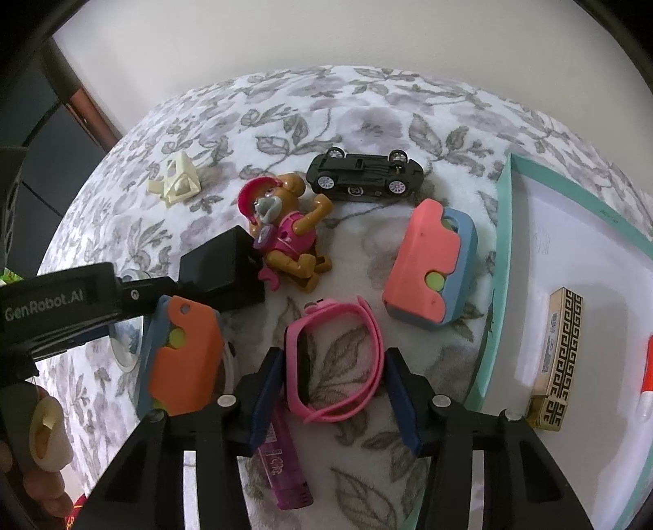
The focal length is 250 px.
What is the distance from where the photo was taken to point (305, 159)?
0.624 feet

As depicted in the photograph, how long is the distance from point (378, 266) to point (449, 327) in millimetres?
53

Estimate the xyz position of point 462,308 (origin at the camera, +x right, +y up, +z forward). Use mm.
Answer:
(67, -11, 116)

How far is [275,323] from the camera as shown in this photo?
0.141 metres

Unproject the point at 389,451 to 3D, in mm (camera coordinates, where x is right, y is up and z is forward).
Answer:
(30, -83, 105)

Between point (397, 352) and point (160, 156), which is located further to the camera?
point (160, 156)

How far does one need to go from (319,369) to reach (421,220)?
9.7 centimetres

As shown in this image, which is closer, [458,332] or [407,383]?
[407,383]

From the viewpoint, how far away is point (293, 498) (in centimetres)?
9.4

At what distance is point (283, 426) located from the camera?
0.111 metres

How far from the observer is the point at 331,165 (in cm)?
14.6

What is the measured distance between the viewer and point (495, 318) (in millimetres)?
99

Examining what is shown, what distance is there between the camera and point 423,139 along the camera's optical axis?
0.580 feet

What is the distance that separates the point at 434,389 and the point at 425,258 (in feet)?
0.221

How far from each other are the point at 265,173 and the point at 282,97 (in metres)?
0.161

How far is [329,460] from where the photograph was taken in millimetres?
108

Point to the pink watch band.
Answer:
(333, 359)

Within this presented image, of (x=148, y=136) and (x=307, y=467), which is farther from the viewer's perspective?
(x=148, y=136)
